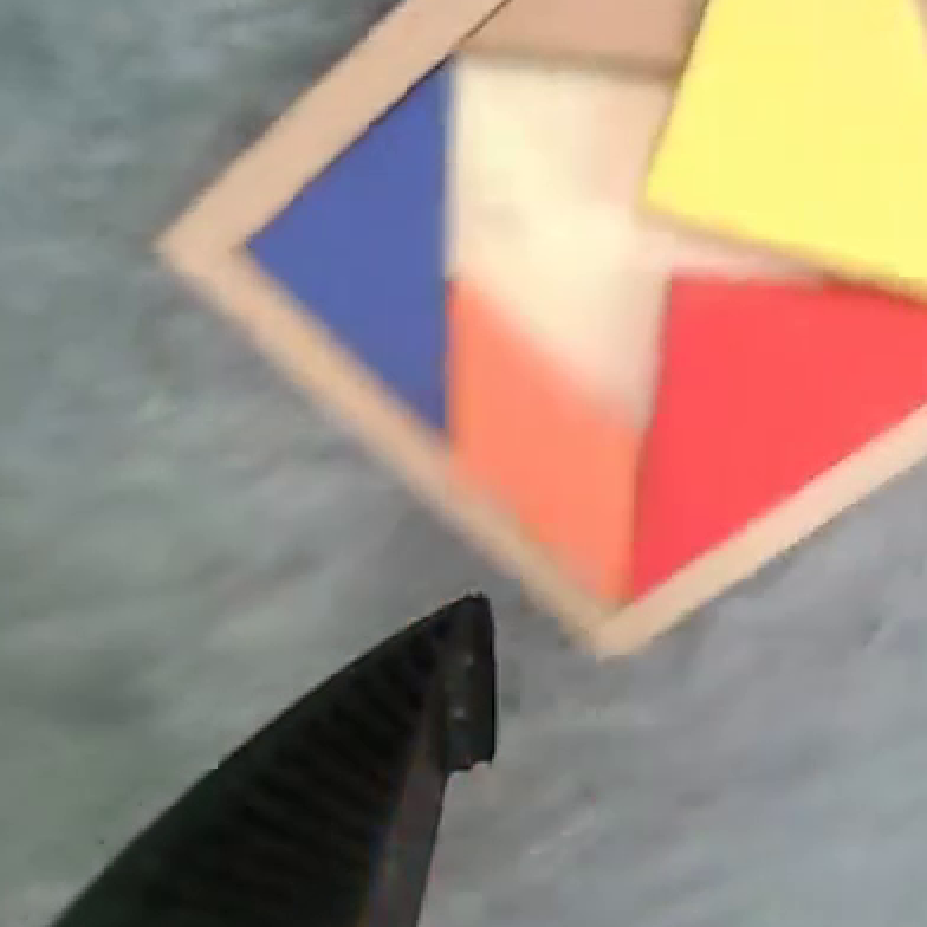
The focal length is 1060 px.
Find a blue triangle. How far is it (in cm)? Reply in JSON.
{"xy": [355, 251], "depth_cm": 18.5}
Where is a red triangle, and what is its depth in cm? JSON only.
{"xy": [781, 377], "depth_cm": 20.1}
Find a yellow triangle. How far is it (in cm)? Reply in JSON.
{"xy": [812, 145], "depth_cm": 17.9}
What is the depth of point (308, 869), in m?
0.087
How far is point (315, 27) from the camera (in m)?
0.170
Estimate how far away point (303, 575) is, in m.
0.226
